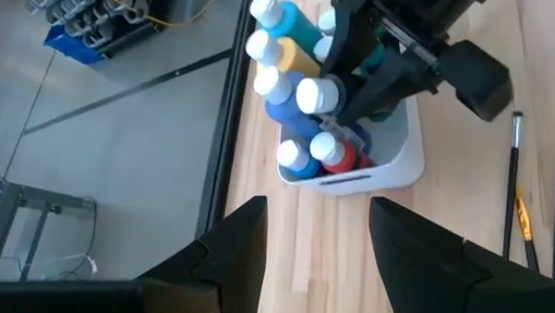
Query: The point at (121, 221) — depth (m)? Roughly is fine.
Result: Roughly 2.3 m
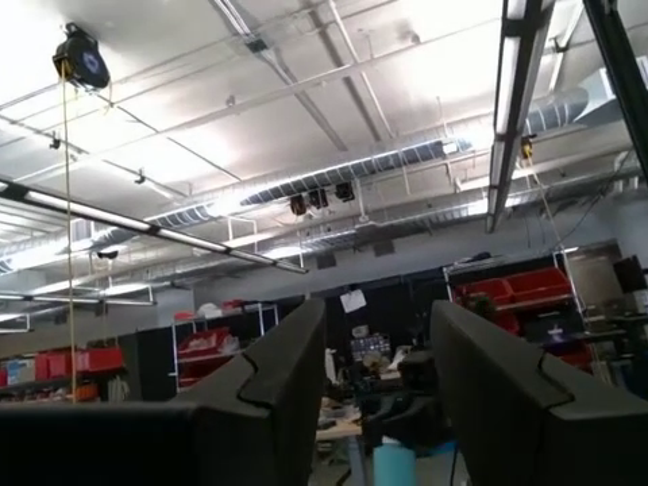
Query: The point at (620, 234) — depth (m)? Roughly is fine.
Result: Roughly 4.4 m
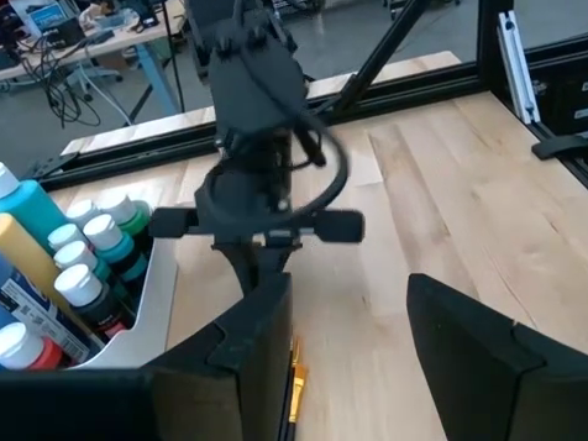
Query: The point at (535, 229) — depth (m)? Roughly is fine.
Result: Roughly 0.4 m
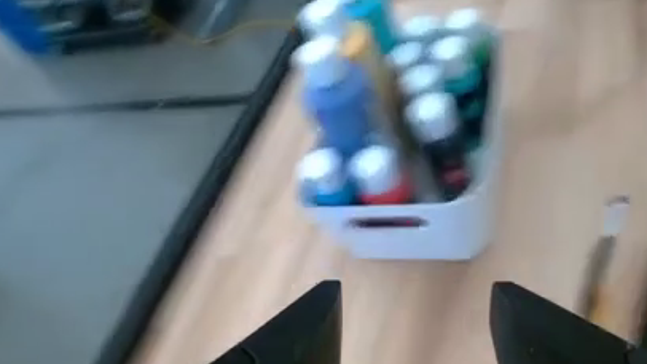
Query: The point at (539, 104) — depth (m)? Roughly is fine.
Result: Roughly 0.5 m
